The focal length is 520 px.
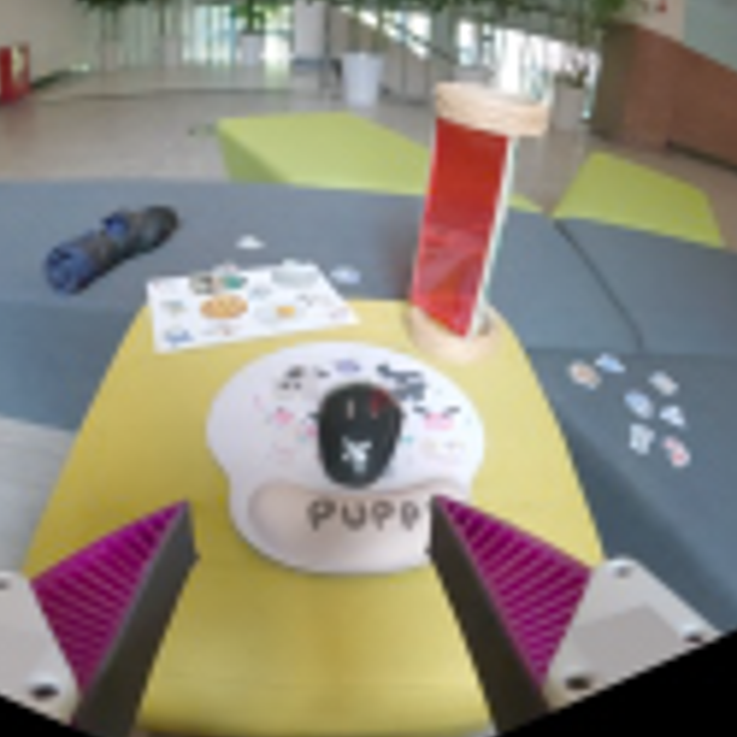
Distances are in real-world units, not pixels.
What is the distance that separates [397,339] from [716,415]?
0.441 metres

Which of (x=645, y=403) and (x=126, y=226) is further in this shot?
(x=126, y=226)

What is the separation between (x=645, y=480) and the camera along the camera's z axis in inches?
18.58

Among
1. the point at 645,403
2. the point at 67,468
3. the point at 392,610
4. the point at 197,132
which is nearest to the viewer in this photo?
the point at 392,610

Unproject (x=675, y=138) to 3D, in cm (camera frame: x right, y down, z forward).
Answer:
(325.9, -217.8, 419.6)

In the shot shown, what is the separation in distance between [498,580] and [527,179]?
288.7 cm

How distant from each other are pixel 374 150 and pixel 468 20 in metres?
3.944

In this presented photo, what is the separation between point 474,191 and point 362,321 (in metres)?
0.190

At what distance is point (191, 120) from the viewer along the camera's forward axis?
3.035 m

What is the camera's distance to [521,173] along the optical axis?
8.943 feet

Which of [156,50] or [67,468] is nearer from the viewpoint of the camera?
[67,468]

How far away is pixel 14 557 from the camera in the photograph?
65.4 cm

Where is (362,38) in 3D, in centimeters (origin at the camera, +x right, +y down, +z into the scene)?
(3.9, -329.3, 444.5)

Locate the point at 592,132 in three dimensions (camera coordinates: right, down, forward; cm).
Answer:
(221.3, -213.0, 420.4)

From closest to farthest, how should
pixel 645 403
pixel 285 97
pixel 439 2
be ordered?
pixel 645 403 → pixel 439 2 → pixel 285 97

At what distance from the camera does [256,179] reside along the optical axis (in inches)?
47.24

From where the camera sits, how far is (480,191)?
417mm

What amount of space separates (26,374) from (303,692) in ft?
2.420

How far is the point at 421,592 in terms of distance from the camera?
317 millimetres

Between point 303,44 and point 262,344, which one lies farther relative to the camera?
point 303,44

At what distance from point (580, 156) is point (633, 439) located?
347.3 cm

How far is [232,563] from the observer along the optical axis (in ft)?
1.032

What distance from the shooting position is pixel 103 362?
2.258 ft
